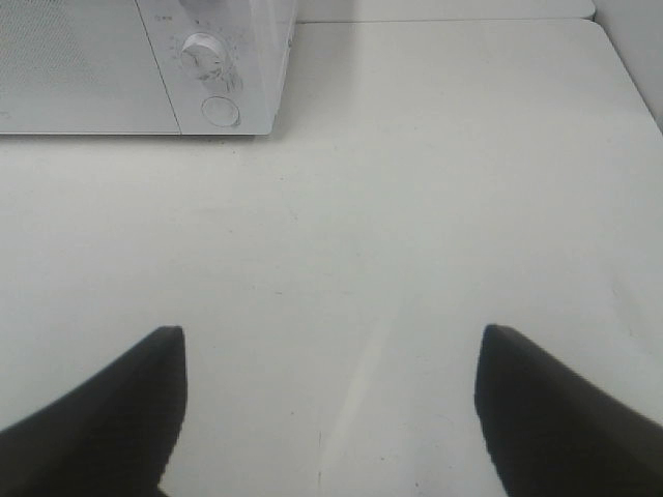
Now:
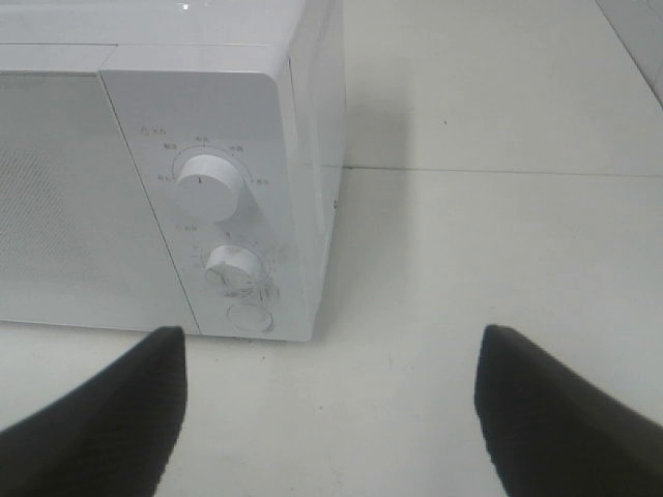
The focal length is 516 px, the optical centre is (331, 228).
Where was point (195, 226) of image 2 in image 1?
[170, 14]
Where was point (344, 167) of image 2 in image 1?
[297, 21]
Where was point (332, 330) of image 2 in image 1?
[289, 133]
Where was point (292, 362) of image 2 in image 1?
[258, 154]
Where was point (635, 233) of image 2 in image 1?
[537, 57]
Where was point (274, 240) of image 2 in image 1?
[234, 25]
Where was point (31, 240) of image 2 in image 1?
[38, 41]
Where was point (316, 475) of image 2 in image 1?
[278, 216]
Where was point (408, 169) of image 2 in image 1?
[354, 21]
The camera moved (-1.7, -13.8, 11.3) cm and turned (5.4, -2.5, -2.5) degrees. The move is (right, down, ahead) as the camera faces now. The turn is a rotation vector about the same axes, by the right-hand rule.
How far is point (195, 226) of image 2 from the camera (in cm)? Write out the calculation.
Match in image 1: (170, 14)
Lens distortion: small
With the camera's turn undone = (170, 14) rotated by (-5.4, 2.5, 2.5) degrees = (207, 65)
Parallax in y = 65 - 226 = -161 px
Pixels from centre = 65 - 228 = -163 px
Depth = (focal length · move down - pixels from centre · move ahead) / parallax = (516 · (-13.8) - (-163) · 11.3) / (-161) = (-7120.8 - (-1841.9)) / (-161) = -5278.9 / (-161) = 32.8 cm
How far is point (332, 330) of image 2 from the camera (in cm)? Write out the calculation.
Match in image 1: (289, 133)
Lens distortion: small
With the camera's turn undone = (289, 133) rotated by (-5.4, 2.5, 2.5) degrees = (315, 182)
Parallax in y = 182 - 330 = -148 px
Pixels from centre = 182 - 228 = -46 px
Depth = (focal length · move down - pixels from centre · move ahead) / parallax = (516 · (-13.8) - (-46) · 11.3) / (-148) = (-7120.8 - (-519.8)) / (-148) = -6601 / (-148) = 44.6 cm
